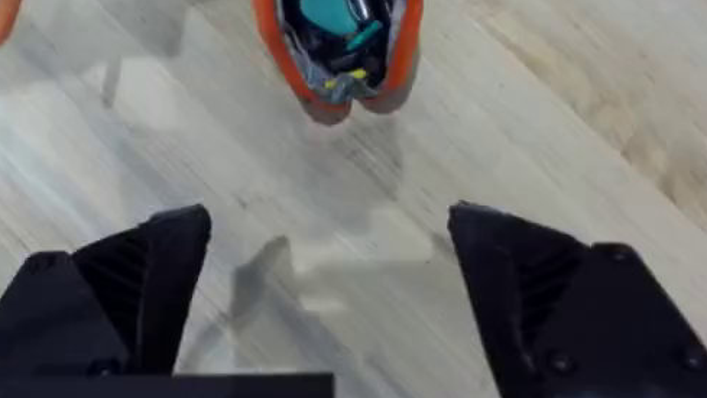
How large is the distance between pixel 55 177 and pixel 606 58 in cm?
40.0

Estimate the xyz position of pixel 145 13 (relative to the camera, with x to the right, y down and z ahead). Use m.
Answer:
(-0.152, -0.135, 0.373)

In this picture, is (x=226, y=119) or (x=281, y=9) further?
(x=226, y=119)

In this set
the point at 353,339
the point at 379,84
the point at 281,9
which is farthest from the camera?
the point at 353,339

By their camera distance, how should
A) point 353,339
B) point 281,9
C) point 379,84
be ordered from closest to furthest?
point 281,9, point 379,84, point 353,339

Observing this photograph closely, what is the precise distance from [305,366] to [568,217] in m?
0.207

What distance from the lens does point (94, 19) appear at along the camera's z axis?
37.1cm

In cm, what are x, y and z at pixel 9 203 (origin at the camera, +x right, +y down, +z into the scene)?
(-24.2, 0.3, 36.0)

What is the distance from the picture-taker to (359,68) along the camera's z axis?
0.358 metres

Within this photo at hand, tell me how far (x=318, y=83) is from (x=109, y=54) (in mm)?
165

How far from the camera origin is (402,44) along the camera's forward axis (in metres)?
0.297

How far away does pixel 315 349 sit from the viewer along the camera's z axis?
1.186 ft

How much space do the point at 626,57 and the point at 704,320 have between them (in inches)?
7.41

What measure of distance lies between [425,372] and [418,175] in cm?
13.3

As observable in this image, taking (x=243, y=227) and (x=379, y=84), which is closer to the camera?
(x=379, y=84)

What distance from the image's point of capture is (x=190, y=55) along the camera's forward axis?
372 millimetres

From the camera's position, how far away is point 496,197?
0.373 meters

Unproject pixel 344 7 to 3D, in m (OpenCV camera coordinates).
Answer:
(-0.006, -0.127, 0.347)

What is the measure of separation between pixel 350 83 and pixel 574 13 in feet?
0.576

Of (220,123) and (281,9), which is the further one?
(220,123)

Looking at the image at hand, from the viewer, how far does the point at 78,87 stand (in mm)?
367

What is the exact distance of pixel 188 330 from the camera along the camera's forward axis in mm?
359

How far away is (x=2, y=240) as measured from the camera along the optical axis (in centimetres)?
35.8
